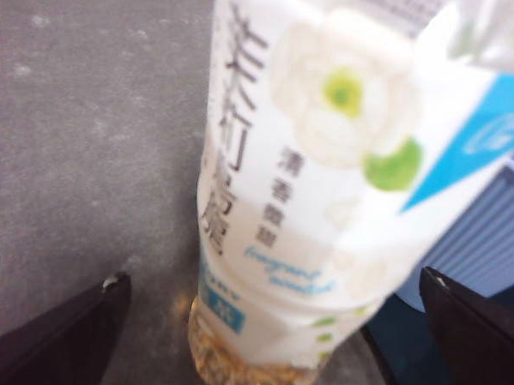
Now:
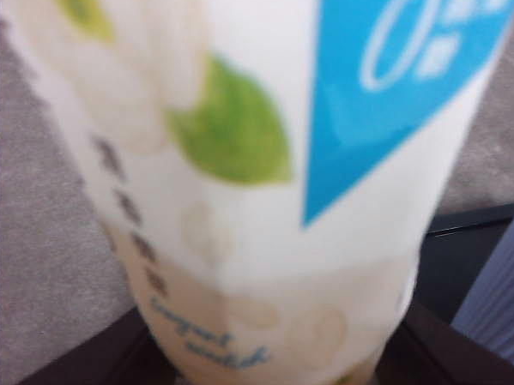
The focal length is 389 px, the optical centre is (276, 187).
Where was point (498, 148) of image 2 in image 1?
hidden
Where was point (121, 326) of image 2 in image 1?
on the gripper
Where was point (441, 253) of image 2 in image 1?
hidden
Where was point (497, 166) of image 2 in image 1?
hidden
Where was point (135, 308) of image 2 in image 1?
on the gripper
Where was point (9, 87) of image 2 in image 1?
out of view
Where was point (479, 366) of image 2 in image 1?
on the gripper
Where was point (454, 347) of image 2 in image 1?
on the gripper
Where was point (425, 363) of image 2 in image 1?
on the gripper
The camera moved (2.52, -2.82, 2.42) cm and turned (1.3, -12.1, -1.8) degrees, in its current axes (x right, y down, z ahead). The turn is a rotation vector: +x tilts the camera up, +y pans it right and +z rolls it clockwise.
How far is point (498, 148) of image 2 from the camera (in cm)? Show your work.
In image 1: hidden, so can't triangulate
Depth ≈ 29.2 cm
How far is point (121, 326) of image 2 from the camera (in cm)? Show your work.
In image 1: it moves with the camera, so can't triangulate
Depth ≈ 8.8 cm
